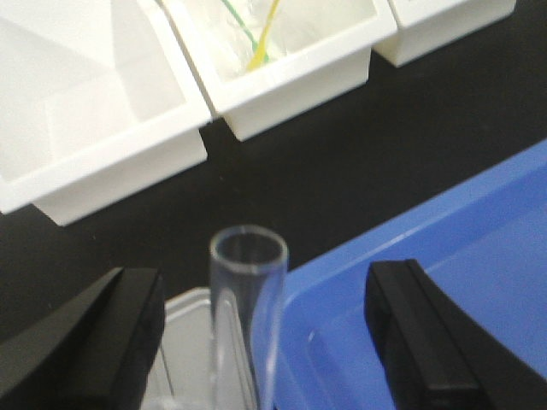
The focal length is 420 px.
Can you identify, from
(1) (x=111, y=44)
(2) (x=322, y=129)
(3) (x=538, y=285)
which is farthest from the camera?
(1) (x=111, y=44)

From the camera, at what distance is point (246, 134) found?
1.199 feet

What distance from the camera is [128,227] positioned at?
33.4 centimetres

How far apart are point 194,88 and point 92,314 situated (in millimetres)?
243

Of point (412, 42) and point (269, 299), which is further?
point (412, 42)

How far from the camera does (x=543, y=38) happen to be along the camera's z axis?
0.385 meters

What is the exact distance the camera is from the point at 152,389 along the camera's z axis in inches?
9.74

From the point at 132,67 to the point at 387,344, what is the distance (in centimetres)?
42.2

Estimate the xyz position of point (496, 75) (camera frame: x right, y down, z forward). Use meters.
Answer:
(0.200, -0.094, 0.365)

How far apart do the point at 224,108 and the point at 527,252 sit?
22.0 cm

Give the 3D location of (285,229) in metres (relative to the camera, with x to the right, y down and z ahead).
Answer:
(0.016, 0.032, 0.304)

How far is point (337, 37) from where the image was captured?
0.325 meters

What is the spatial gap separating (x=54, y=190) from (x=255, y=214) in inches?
5.47

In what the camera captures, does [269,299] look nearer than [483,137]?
Yes

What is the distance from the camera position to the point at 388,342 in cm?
9.2

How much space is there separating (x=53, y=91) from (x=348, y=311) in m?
0.360

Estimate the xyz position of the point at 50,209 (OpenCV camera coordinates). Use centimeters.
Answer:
(-15.9, 1.8, 31.9)

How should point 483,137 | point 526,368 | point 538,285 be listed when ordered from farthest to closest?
1. point 483,137
2. point 538,285
3. point 526,368

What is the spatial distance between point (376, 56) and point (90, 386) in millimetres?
397

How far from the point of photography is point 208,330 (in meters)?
0.267

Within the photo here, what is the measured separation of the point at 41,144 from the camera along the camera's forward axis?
0.374m

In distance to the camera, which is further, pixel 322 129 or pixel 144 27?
pixel 322 129

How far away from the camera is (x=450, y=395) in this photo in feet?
0.232
